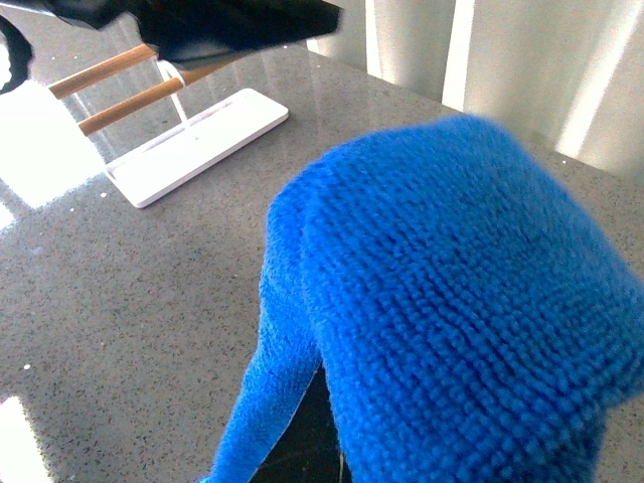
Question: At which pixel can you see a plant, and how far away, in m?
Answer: I don't see a plant.

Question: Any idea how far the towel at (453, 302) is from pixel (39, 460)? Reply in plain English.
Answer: Pixel (39, 460) lies at a distance from the towel at (453, 302) of about 0.384 m.

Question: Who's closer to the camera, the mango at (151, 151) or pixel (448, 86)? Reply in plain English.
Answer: I'd need a view that shows the mango, and this one doesn't.

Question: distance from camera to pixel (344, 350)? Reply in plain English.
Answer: Pixel (344, 350) sits 0.061 m from the camera.

